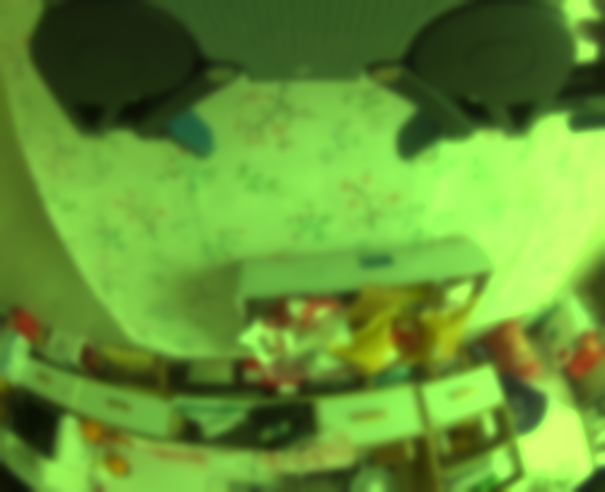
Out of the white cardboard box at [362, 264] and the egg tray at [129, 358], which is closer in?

The white cardboard box

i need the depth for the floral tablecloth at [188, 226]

~23.4 cm

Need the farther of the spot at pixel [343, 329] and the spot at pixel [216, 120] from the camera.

The spot at pixel [343, 329]

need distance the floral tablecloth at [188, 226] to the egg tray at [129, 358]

~118.0 cm

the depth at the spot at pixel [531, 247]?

~29.2 cm

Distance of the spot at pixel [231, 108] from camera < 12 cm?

No

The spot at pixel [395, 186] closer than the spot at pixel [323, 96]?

No

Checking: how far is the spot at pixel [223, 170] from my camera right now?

~20.4 cm

